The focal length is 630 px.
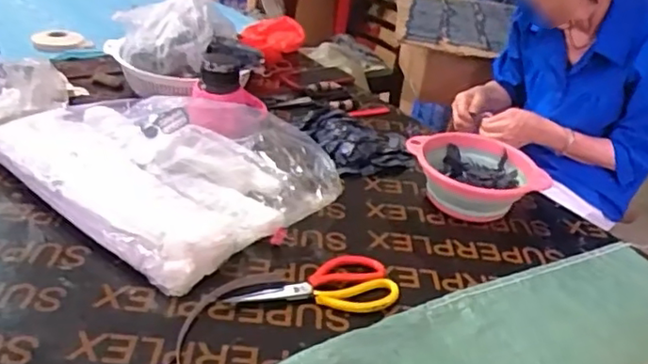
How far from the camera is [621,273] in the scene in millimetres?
884

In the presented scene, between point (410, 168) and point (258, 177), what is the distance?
30.9cm

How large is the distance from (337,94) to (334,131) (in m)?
0.217

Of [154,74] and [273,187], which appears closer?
[273,187]

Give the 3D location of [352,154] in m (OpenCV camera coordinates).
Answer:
(0.049, -0.046, 1.065)

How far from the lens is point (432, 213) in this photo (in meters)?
0.975

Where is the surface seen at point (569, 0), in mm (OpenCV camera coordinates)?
(414, -307, 1052)

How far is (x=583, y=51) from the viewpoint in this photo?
1.168 metres

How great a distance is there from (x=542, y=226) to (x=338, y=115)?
1.305ft

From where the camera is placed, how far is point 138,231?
75.1 cm

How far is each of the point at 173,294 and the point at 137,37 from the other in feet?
2.076

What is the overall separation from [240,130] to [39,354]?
43.4 cm

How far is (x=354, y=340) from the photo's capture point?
2.199 feet

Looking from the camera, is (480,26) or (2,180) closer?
(2,180)

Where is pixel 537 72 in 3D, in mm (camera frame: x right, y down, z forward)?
(441, -226, 1288)

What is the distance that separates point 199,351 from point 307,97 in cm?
71.0

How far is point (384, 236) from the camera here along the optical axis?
89.6 cm

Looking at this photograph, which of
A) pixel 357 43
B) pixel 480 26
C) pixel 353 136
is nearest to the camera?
pixel 353 136

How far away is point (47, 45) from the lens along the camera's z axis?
1.335 metres

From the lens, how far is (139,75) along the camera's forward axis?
112.1cm

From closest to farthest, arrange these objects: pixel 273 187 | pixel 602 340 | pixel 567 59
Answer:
pixel 602 340
pixel 273 187
pixel 567 59

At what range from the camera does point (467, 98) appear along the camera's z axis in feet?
4.081

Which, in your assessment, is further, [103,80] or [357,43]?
[357,43]
